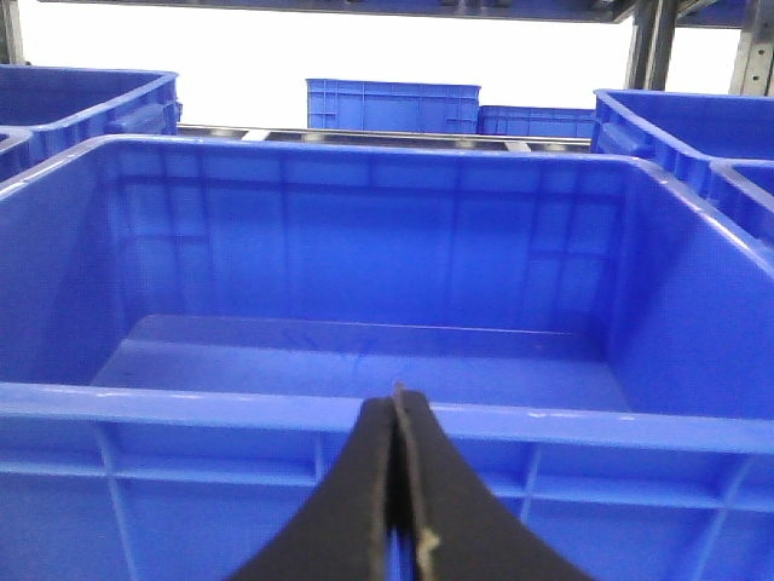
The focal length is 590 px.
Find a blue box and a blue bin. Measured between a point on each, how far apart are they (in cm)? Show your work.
Blue box: at (530, 121), depth: about 180.5 cm
Blue bin: at (360, 105), depth: about 149.5 cm
Gap in the image plane: about 50.1 cm
Depth gap = 180.5 - 149.5 = 31.0 cm
Total distance = sqrt(gap in the image plane^2 + depth gap^2) = sqrt(50.1^2 + 31.0^2) = 58.9 cm
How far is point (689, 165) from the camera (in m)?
0.488
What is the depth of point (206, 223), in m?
0.490
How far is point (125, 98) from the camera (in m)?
0.619
